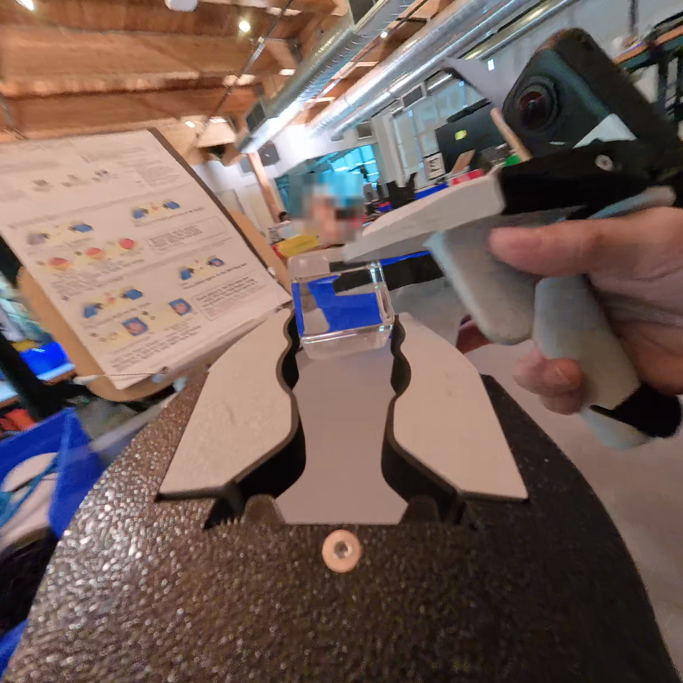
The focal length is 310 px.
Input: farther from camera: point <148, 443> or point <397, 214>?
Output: Comparing how far point <148, 443> and point <397, 214> are from the camera, the farther is point <397, 214>.
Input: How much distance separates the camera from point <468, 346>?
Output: The camera sees point <468, 346> at a depth of 6.8 in.
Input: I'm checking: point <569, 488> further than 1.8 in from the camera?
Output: yes
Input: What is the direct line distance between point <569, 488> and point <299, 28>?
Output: The real-world distance between point <569, 488> and point <299, 28> is approximately 245.8 in.
